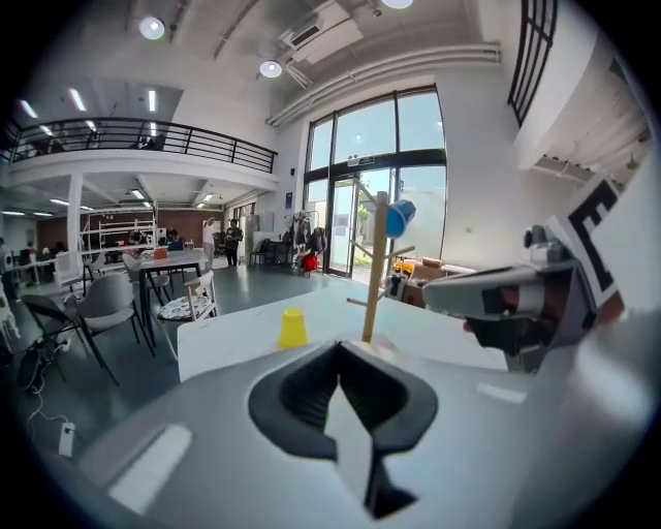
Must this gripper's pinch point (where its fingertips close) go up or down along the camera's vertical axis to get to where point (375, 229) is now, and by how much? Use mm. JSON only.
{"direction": "up", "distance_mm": 117}

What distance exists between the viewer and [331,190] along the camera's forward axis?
144.34 inches

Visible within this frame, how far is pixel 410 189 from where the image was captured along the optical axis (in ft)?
8.802

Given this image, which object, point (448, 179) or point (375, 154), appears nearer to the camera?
point (448, 179)

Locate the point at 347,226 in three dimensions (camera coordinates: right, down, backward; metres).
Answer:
(0.281, -0.860, -3.563)

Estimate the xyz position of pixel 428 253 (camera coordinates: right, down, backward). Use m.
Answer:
(1.693, -0.181, -2.601)

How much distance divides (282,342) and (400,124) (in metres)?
4.108

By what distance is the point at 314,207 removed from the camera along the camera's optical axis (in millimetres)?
4097

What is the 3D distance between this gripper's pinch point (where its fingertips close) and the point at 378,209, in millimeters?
236

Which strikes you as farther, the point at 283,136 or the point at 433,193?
the point at 283,136

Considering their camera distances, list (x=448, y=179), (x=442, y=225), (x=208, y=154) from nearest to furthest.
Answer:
(x=448, y=179) → (x=442, y=225) → (x=208, y=154)

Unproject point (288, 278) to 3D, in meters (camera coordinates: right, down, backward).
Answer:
(-1.082, 0.346, -3.499)

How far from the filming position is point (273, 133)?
4.142 metres

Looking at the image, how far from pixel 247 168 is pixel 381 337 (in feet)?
16.457

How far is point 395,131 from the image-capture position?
2.594 metres

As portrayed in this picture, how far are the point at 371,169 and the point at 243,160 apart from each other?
3.672 meters

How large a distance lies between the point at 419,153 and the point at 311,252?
3.124 m

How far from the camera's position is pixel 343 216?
360.0cm

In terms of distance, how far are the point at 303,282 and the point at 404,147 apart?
3.539 meters

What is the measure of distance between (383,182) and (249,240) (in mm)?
4440

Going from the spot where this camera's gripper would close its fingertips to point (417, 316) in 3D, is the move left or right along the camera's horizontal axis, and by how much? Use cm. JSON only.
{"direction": "right", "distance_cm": 29.0}

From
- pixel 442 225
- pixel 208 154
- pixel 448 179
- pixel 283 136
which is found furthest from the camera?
pixel 283 136

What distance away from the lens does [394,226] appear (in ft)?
0.984

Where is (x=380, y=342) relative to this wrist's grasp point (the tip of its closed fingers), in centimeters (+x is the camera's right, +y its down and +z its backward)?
(10.3, 14.2, -24.3)

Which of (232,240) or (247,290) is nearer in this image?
(247,290)

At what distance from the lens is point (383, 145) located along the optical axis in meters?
2.794

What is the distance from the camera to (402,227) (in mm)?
288
